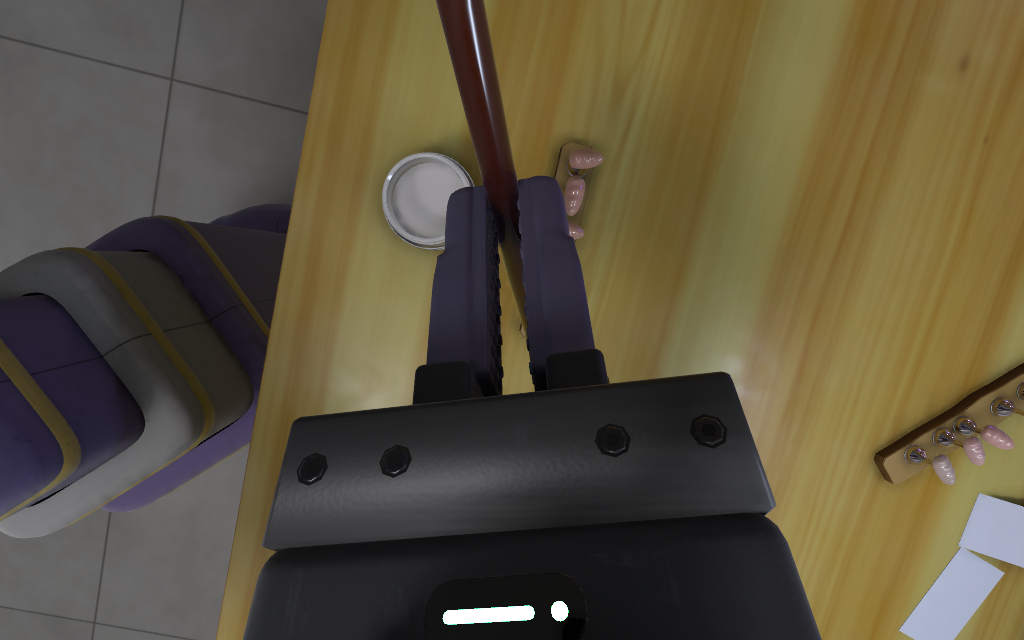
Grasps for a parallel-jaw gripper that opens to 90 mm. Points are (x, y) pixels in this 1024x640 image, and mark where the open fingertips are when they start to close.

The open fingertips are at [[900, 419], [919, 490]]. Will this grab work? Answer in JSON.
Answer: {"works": true}

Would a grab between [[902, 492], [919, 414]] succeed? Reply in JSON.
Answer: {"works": false, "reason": "blocked"}

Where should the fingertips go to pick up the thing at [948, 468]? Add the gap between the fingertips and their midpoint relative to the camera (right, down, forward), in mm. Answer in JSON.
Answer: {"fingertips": [[898, 410], [924, 497]], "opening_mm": 60, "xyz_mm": [242, 81, 286]}

